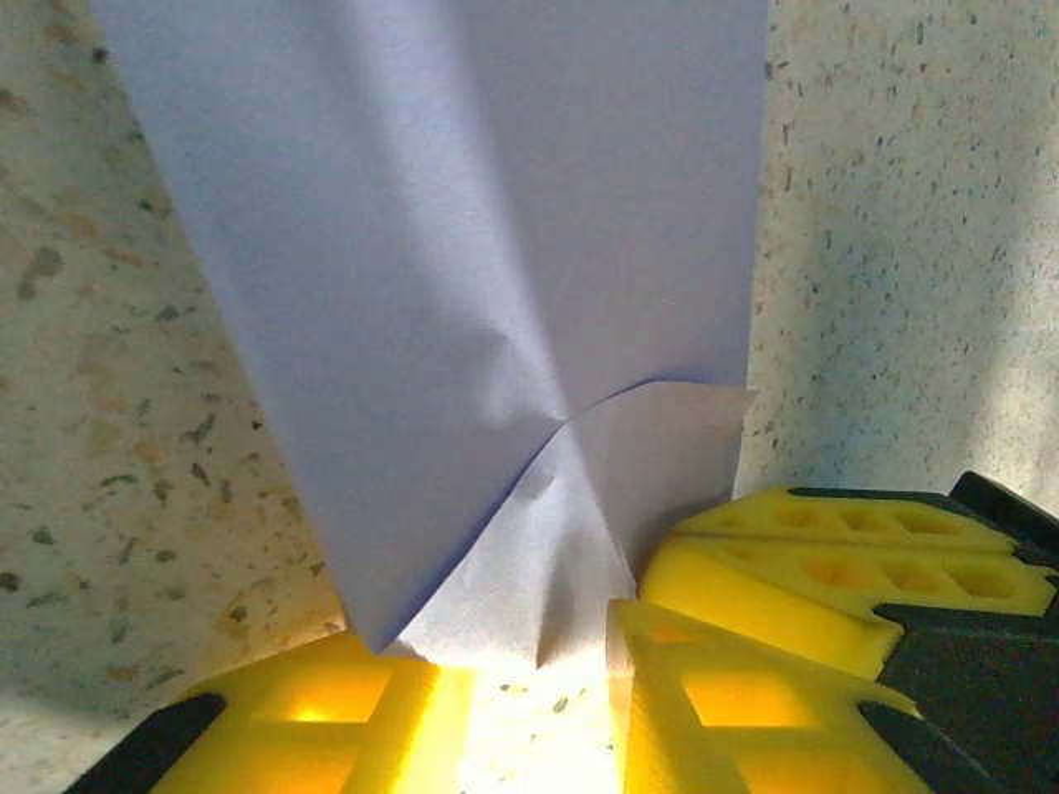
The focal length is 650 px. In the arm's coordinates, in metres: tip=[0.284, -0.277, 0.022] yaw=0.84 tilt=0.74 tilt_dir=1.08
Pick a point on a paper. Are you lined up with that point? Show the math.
Paper: pixel (480, 248)
Going straight down, the gripper lands at: (504, 607)
Error right in the image ≈ -0.002 m
Error up in the image ≈ 0.055 m
Image right, in the arm's axes = (cos(yaw), sin(yaw)) = (cos(0.84), sin(0.84)) = (0.667, 0.745)
Image up, in the arm's axes = (-sin(yaw), cos(yaw)) = (-0.745, 0.667)
Move = error right · image right + error up · image up = -0.002 · (0.667, 0.745) + 0.055 · (-0.745, 0.667) = (-0.042, 0.035) m
New position = tip + move = (0.284, -0.277) + (-0.042, 0.035) = (0.242, -0.242) m
Length of the move = √((-0.042)² + 0.035²) = 0.055 m
Lined up (within 0.02 m)? 0.055 ≥ 0.02, so no
